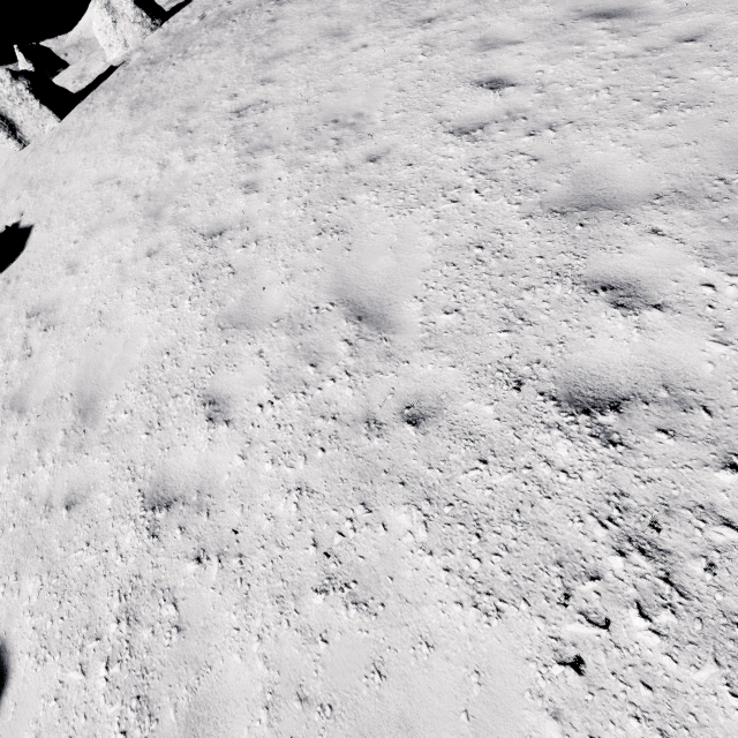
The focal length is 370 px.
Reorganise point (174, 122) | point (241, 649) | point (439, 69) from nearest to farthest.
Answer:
point (241, 649)
point (439, 69)
point (174, 122)

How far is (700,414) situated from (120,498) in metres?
5.35

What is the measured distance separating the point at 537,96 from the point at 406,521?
562 centimetres

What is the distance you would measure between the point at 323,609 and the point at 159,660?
1531 millimetres

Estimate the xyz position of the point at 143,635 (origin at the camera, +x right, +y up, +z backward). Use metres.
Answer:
(-1.96, -2.32, -3.20)

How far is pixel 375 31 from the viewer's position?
7.85 meters

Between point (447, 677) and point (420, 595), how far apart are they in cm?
47

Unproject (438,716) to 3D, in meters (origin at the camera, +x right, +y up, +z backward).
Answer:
(0.43, -2.14, -2.27)

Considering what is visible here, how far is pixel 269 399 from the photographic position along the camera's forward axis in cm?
394

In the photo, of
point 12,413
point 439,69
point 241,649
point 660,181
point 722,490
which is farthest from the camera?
point 439,69

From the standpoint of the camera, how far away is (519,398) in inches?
119

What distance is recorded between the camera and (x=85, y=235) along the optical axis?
7.93 m

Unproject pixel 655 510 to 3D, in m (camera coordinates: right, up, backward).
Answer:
(1.85, -0.91, -2.38)

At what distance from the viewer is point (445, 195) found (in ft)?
14.9

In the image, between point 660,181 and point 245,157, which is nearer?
point 660,181

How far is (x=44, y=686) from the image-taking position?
3.32 m

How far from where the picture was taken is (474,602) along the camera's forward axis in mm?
2477

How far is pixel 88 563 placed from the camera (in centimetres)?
379

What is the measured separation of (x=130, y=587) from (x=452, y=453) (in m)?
3.26

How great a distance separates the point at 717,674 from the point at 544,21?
8.22 metres

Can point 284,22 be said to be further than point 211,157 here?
Yes

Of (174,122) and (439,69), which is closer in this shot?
(439,69)

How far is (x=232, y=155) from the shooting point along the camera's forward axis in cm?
721
